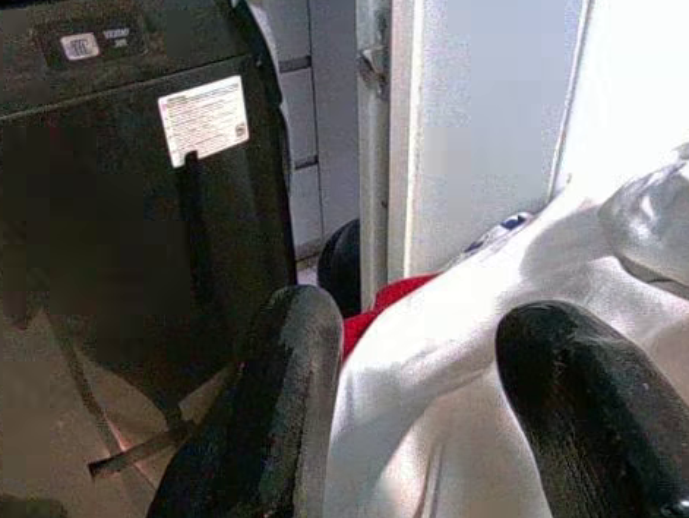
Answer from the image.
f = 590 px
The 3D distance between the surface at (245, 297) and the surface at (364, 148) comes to 163 mm.
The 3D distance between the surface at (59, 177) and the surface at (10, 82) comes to 60 mm.
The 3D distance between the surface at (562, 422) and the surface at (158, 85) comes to 374 mm.
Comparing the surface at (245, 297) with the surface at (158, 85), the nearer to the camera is the surface at (158, 85).
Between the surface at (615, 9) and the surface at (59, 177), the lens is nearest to the surface at (615, 9).
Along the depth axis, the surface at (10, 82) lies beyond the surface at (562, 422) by 263 mm.
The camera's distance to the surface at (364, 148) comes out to 478 mm.
